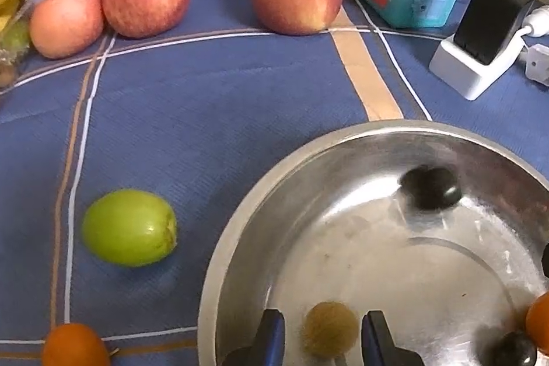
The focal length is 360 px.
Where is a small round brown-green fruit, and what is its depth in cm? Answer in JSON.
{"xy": [330, 327], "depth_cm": 15.7}
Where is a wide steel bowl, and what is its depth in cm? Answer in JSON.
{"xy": [327, 227], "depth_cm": 19.0}
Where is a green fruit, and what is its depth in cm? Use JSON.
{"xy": [129, 227], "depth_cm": 14.7}
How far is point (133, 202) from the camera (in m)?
0.151
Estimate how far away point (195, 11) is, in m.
0.269
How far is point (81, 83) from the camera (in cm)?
21.7
